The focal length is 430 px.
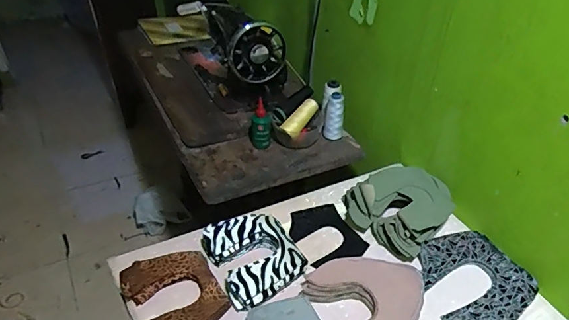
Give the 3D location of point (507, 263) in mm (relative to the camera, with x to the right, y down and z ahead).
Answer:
(392, 181, 695)

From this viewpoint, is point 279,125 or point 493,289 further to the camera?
point 279,125

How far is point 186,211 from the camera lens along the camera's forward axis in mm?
1646

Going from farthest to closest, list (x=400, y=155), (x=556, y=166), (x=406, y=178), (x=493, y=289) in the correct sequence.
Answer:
(x=400, y=155)
(x=406, y=178)
(x=493, y=289)
(x=556, y=166)

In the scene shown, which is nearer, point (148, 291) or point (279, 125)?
point (148, 291)

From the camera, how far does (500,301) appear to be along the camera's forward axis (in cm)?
64.1

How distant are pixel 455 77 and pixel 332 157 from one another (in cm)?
33.0

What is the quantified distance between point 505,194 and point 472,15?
301 mm

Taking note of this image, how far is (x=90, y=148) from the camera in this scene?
2.16 meters

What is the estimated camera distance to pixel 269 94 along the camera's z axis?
1060 millimetres

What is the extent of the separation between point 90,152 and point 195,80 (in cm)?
118.1

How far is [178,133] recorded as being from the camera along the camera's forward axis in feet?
3.27

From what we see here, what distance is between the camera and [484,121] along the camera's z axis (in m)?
0.71

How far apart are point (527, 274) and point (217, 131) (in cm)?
70.5

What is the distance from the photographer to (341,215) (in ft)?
2.74

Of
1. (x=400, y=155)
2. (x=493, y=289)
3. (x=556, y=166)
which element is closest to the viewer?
(x=556, y=166)

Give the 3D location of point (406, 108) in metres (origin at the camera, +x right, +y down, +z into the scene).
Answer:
(0.256, -0.106, 0.880)

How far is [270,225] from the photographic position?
74.8 cm

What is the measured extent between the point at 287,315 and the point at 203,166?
428mm

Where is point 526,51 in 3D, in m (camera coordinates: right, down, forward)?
(0.355, -0.158, 0.607)

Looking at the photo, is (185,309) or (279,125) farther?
(279,125)

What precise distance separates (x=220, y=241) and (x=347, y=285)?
223 mm

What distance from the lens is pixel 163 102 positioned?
1.08 m
